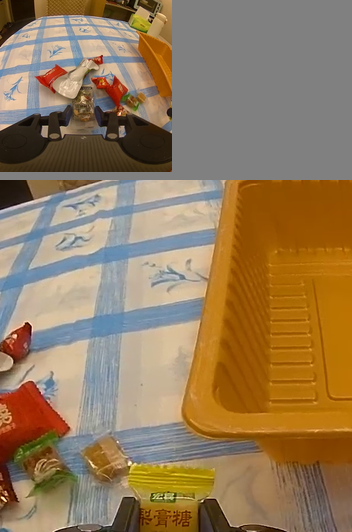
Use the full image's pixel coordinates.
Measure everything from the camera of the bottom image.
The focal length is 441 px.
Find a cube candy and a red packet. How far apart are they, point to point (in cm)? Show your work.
Cube candy: pixel (103, 459), depth ≈ 23.5 cm
Red packet: pixel (6, 427), depth ≈ 25.0 cm
Offset in the image plane ≈ 6.4 cm
Depth offset = 25.0 - 23.5 = 1.5 cm
Distance = √(offset in the image plane² + depth offset²) = √(6.4² + 1.5²) = 6.6 cm
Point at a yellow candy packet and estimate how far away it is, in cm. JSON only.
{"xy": [170, 521], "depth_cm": 13.6}
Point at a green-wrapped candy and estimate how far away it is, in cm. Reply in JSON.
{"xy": [44, 465], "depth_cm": 23.7}
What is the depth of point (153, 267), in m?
0.383
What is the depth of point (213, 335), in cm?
20.2
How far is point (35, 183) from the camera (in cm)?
132.6
